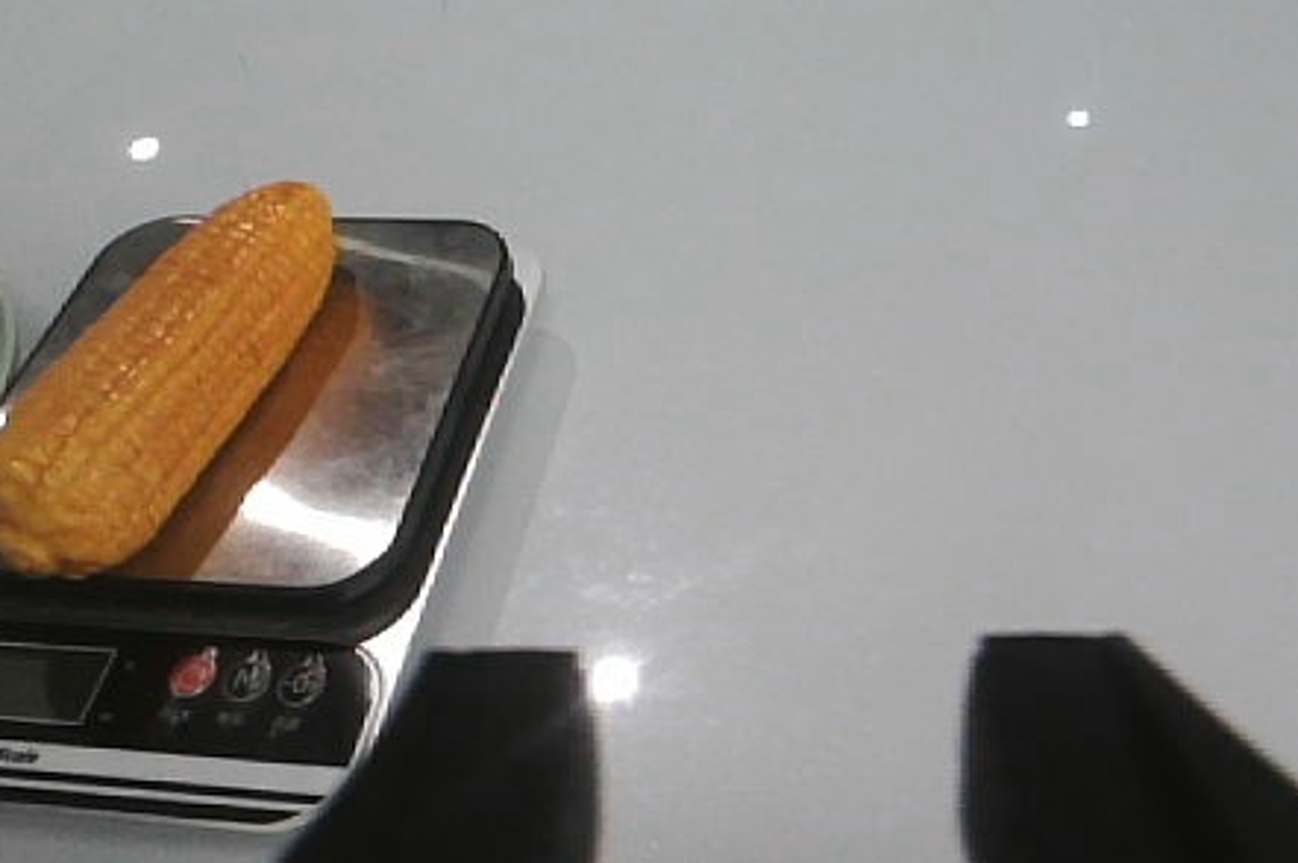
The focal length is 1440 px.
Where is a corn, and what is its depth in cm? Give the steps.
Location: (130, 415)
Endpoints: (0, 552), (330, 222)
Apparent size = √((330 − 0)² + (552 − 222)²) = 467 px
Real size ≈ 12.6 cm
Distance from the camera = focal length × real size ÷ apparent size = 1440 × 12.6 ÷ 467 = 38.9 cm
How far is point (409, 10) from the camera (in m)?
0.626
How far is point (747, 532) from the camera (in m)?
0.405
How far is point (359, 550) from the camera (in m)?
0.368
